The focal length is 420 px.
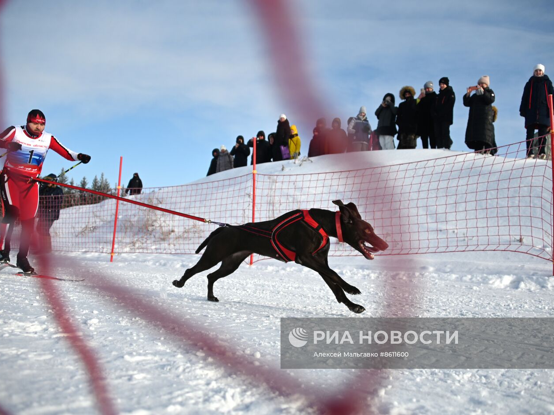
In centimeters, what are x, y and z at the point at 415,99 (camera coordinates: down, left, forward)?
(-250, -321, 965)

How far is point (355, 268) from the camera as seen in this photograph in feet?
21.7

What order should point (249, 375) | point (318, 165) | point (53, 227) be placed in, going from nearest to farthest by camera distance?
1. point (249, 375)
2. point (318, 165)
3. point (53, 227)

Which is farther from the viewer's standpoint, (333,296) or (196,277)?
(196,277)

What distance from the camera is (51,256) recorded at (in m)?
8.75

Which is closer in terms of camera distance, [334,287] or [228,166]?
[334,287]

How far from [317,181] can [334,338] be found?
8361mm

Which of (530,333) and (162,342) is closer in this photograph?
(162,342)

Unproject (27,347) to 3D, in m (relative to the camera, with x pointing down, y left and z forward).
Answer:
(0.62, 1.11, 1.86)

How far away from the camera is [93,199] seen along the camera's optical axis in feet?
54.5

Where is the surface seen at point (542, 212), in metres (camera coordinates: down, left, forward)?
(0.09, -4.77, 7.45)

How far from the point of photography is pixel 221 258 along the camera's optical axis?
3.67 m

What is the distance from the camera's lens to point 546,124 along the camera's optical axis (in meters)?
7.31

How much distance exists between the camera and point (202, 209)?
1110 cm

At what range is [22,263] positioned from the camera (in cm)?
459

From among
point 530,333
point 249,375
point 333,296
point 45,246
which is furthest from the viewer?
point 45,246

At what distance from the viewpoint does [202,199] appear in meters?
11.6

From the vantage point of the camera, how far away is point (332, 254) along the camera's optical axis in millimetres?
8007

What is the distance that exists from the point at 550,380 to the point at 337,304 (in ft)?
6.25

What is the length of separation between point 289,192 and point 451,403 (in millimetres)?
9102

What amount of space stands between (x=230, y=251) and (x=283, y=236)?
51 cm

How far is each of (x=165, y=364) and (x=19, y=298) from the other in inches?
72.6

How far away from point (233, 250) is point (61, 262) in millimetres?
4987
